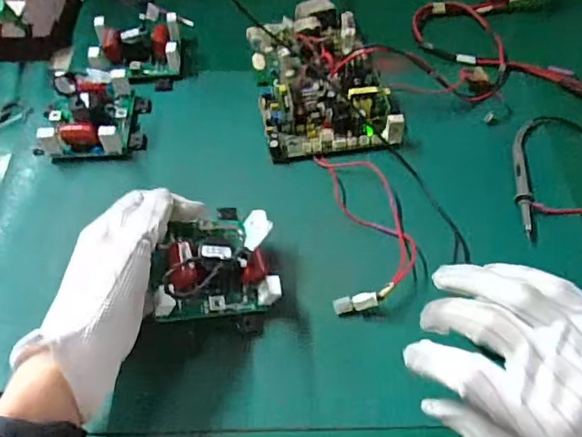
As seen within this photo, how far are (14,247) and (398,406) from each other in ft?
1.042

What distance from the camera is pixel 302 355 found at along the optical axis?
37.1 centimetres

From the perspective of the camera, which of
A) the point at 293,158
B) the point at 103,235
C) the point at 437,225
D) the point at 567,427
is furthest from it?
the point at 293,158

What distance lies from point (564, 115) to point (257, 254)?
1.148 ft

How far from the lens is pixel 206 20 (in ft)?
1.983

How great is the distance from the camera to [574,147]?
0.484 m

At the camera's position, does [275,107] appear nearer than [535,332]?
No

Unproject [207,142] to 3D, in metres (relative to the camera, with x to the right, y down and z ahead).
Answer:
(-0.078, -0.071, 0.486)

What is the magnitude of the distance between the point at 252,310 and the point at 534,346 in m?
0.190

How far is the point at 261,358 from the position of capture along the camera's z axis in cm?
36.7

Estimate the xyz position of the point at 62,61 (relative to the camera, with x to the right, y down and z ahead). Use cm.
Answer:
(-24.4, -16.7, 55.6)

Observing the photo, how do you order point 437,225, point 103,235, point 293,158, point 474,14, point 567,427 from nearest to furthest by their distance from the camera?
1. point 567,427
2. point 103,235
3. point 437,225
4. point 293,158
5. point 474,14

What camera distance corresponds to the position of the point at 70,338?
266 millimetres

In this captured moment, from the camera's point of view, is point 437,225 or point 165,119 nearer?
point 437,225

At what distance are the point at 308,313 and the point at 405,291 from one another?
75 millimetres

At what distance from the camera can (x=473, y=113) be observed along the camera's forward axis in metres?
0.507

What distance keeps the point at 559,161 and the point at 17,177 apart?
1.614ft

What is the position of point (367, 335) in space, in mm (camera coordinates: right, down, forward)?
(56, 85, 377)

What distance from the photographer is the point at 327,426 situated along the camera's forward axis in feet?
1.129

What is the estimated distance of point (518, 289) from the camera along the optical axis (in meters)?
0.281

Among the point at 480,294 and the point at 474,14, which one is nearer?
the point at 480,294

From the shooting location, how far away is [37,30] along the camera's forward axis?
54.6 cm

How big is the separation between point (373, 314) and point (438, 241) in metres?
0.085
